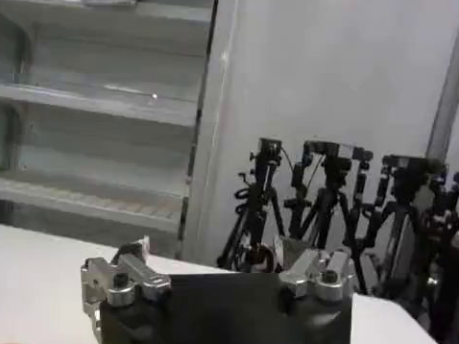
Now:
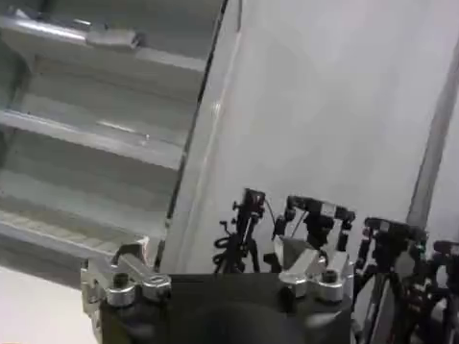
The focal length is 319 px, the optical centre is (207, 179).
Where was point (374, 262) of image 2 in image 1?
[393, 199]
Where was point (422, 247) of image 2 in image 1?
[443, 179]
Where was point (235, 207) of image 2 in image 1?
[252, 157]
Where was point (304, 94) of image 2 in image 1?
[315, 33]
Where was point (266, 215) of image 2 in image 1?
[284, 163]
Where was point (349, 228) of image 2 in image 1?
[367, 168]
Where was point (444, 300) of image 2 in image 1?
out of view
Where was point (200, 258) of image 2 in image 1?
[221, 209]
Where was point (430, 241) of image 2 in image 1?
[450, 173]
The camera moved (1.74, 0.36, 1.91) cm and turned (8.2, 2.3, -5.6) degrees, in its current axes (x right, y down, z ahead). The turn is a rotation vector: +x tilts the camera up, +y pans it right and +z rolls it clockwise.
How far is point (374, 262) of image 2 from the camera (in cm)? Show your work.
In image 1: (393, 199)
Lens distortion: small
Corrected for the turn = (393, 199) rotated by (-8.2, -2.3, 5.6) degrees = (375, 262)
Parallax in x = 375 − 374 = 1 px, too small to triangulate
Estimated depth ≈ 120.3 cm
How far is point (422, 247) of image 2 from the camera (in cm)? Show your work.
In image 1: (443, 179)
Lens distortion: small
Corrected for the turn = (443, 179) rotated by (-8.2, -2.3, 5.6) degrees = (424, 247)
Parallax in x = 424 − 422 = 2 px, too small to triangulate
Estimated depth ≈ 102.1 cm
